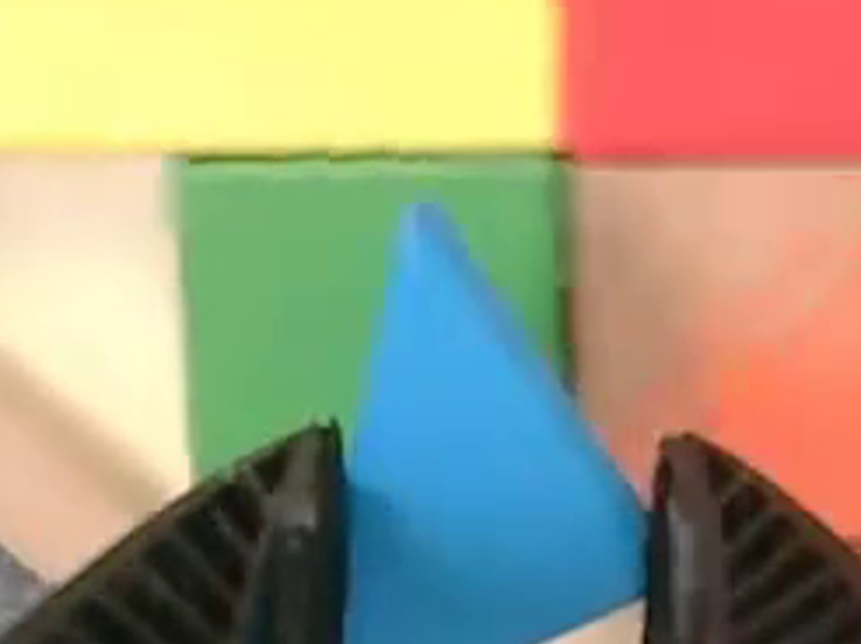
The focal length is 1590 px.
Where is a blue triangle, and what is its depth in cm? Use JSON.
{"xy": [491, 512], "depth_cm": 12.0}
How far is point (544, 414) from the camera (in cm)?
11.9
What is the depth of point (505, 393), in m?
0.119
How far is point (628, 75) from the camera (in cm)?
14.7
